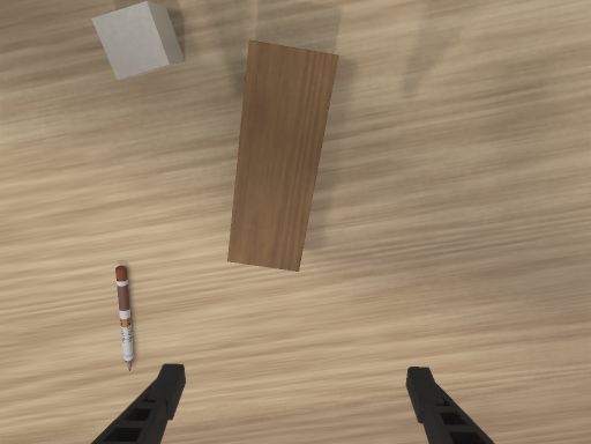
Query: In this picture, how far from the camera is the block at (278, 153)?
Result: 22.3 cm.
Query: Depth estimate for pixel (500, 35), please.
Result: 22.8 cm.
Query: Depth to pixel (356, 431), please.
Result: 35.8 cm.
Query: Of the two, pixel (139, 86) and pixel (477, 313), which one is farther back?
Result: Pixel (477, 313).
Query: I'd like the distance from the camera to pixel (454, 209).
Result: 27.1 cm.
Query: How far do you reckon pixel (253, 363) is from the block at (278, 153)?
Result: 19.0 cm.
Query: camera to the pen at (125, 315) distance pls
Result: 30.2 cm.
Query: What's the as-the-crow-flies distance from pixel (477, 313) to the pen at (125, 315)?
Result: 27.0 cm.
